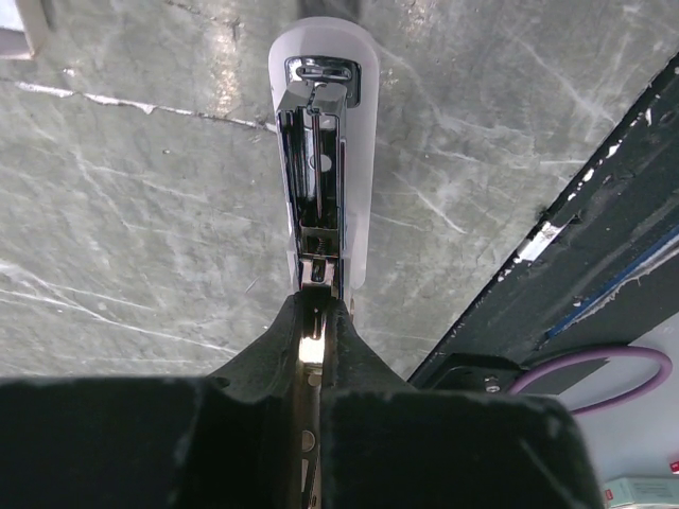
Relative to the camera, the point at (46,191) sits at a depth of 17.8 centimetres.
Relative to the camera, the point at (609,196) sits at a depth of 17.9 centimetres.
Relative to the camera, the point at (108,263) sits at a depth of 21.8 centimetres.
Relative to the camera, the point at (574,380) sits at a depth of 32.0 centimetres.
